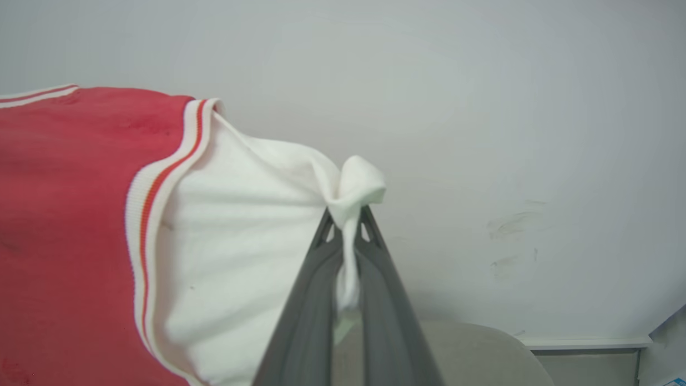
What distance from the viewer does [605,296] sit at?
0.591 metres

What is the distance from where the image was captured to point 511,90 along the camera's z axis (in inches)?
14.34

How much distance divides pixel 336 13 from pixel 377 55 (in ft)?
0.227

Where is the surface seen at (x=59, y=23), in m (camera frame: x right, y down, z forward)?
(-0.359, -0.214, 0.319)

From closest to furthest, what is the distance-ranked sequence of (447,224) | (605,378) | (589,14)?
(589,14) → (447,224) → (605,378)

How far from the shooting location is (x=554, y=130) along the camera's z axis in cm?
39.2

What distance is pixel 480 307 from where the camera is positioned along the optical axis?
60.9 centimetres

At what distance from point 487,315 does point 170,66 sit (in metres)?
0.776

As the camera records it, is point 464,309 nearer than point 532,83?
No

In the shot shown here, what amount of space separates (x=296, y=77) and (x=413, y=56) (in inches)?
6.12

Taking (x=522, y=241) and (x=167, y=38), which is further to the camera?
(x=522, y=241)

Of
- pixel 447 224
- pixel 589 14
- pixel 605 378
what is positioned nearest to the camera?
pixel 589 14

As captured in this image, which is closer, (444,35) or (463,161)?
(444,35)

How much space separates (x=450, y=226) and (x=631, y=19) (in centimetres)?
36.9

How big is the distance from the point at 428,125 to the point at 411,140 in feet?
0.103

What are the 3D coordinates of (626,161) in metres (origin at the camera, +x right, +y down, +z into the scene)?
(0.462, -0.052, 0.414)

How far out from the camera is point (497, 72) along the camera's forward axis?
1.156 feet

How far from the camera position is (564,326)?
0.657 metres

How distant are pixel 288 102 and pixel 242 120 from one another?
0.238 feet

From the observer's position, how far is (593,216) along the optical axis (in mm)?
473

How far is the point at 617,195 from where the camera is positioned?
449mm

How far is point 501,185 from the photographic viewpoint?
440 mm

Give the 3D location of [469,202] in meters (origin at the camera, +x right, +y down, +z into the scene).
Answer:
(0.215, 0.016, 0.457)
